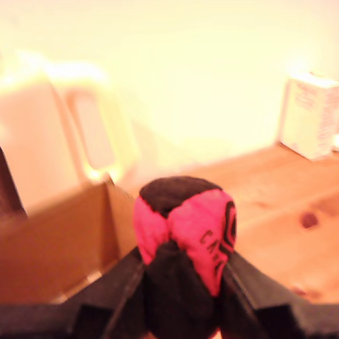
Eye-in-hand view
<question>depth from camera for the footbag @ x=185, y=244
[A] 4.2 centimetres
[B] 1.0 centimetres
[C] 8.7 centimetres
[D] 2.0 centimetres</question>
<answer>[C] 8.7 centimetres</answer>
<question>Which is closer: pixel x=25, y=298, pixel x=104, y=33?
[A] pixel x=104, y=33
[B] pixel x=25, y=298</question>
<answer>[B] pixel x=25, y=298</answer>
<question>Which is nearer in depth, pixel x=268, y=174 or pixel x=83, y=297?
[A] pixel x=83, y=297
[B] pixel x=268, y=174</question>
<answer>[A] pixel x=83, y=297</answer>
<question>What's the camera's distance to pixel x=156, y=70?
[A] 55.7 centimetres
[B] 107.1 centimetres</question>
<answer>[A] 55.7 centimetres</answer>
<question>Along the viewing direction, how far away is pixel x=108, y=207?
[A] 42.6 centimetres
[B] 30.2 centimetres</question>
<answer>[A] 42.6 centimetres</answer>
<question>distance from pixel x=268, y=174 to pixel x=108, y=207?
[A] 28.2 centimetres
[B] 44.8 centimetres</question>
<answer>[B] 44.8 centimetres</answer>
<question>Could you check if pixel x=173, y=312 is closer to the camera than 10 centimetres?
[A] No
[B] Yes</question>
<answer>[B] Yes</answer>
